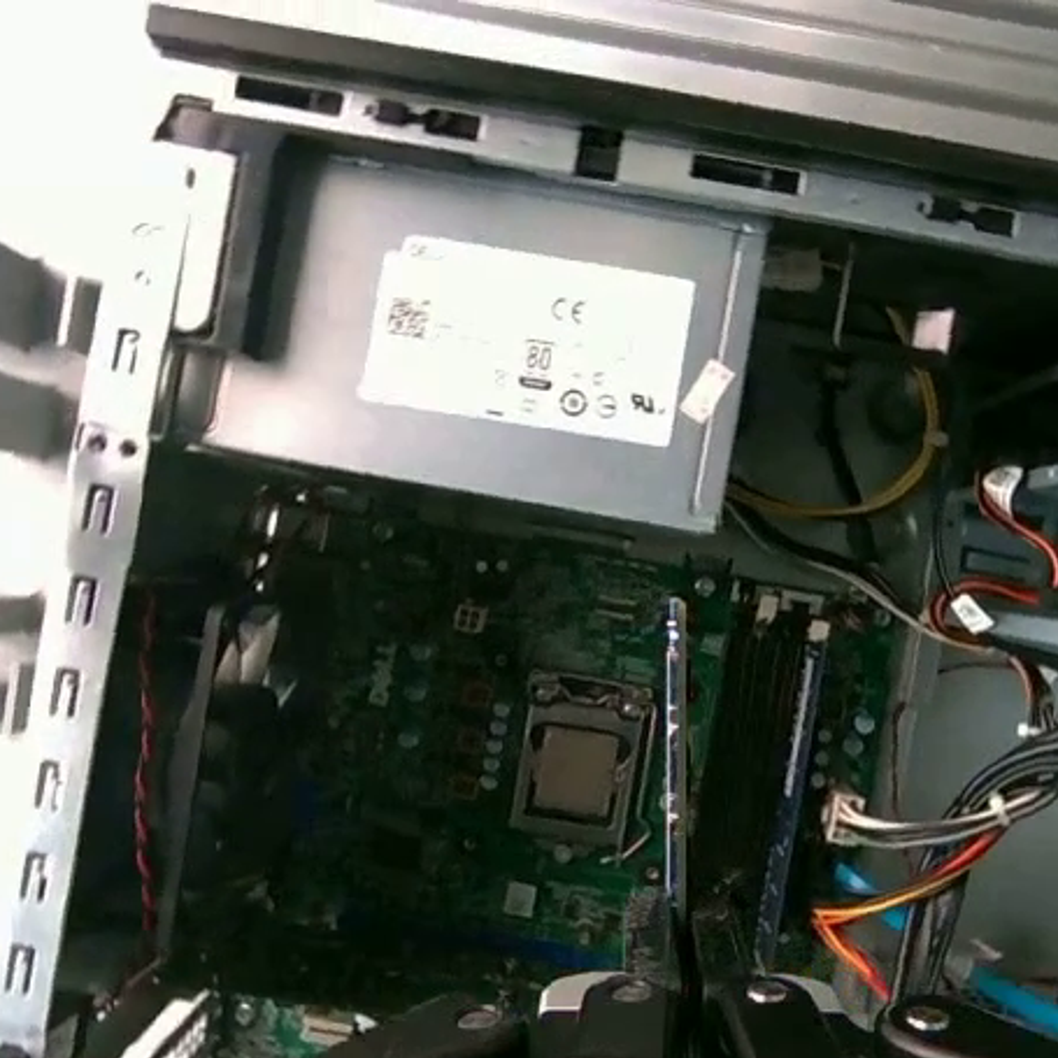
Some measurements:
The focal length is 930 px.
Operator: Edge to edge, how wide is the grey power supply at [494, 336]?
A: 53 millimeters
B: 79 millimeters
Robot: B
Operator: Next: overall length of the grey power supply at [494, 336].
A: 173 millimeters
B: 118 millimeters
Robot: B
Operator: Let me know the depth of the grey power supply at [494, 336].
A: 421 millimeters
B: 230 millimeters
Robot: B
